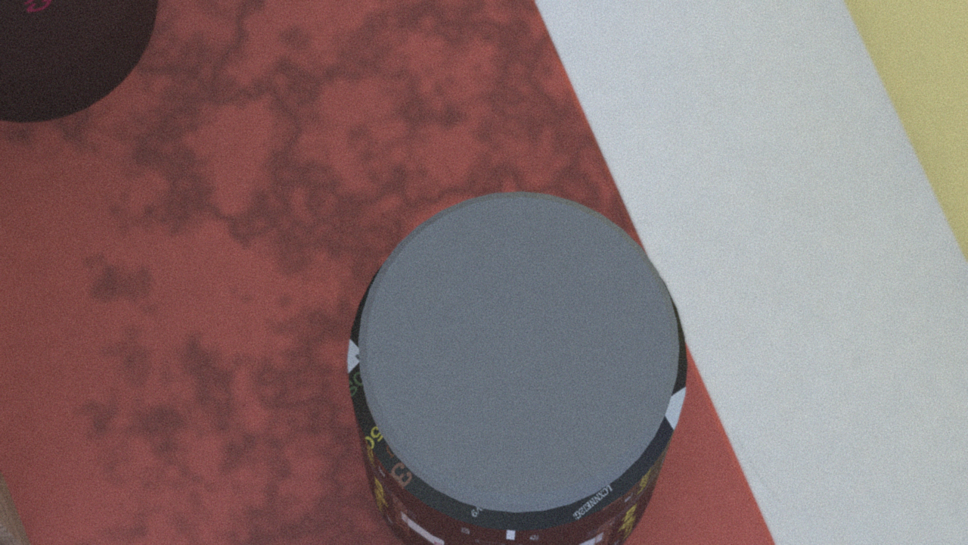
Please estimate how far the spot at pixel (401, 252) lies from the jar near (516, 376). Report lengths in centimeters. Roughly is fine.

~4 cm

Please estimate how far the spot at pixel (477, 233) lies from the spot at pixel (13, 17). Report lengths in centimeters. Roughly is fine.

~15 cm

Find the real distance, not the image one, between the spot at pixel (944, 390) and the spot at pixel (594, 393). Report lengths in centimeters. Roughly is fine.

~105 cm

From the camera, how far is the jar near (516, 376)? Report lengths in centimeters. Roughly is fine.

~69 cm

